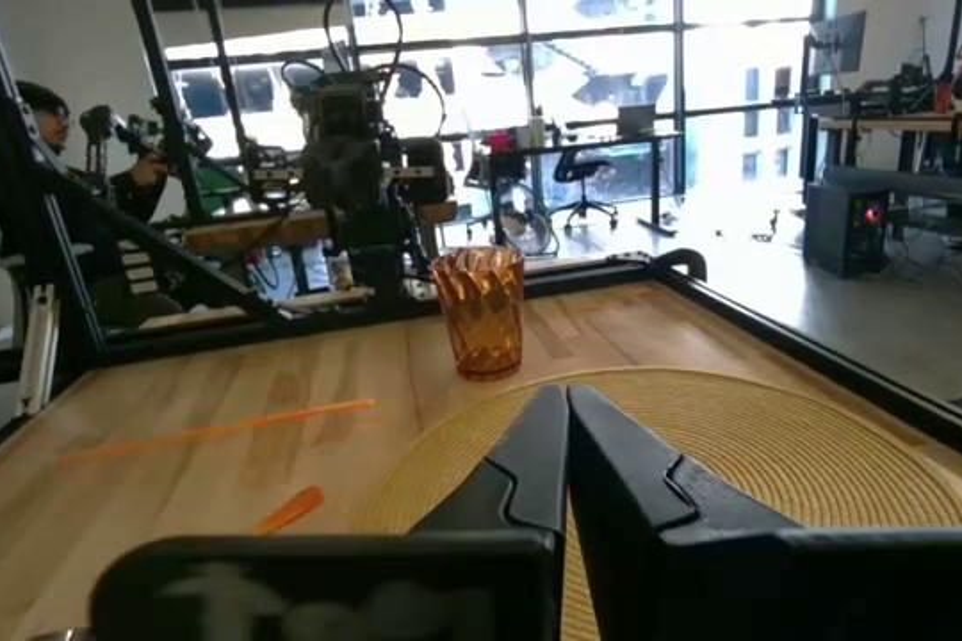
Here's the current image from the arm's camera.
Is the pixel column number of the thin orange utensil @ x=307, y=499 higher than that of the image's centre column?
no
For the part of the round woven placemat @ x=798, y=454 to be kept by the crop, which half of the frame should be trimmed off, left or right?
left
